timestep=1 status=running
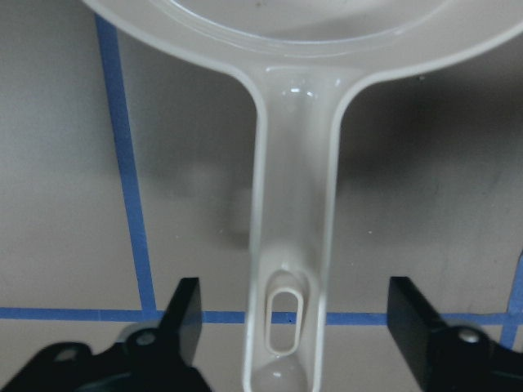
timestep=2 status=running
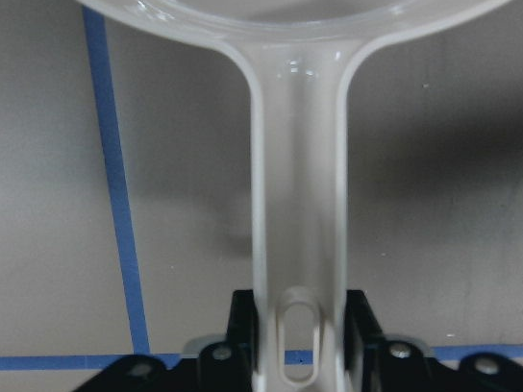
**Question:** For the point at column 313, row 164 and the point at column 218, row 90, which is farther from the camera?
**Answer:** The point at column 218, row 90.

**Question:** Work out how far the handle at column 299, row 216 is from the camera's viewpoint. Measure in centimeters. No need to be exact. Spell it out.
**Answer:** Fifteen centimetres.

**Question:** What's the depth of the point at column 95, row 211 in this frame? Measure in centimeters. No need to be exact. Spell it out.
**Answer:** Twenty-four centimetres.

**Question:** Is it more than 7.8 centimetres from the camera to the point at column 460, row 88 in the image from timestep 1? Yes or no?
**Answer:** Yes.

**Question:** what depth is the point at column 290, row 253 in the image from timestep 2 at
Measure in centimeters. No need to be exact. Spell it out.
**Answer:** Fifteen centimetres.

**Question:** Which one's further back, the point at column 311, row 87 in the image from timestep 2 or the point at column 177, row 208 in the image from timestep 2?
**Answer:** The point at column 177, row 208 in the image from timestep 2.

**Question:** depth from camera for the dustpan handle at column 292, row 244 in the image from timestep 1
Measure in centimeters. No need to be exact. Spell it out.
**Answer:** Fourteen centimetres.

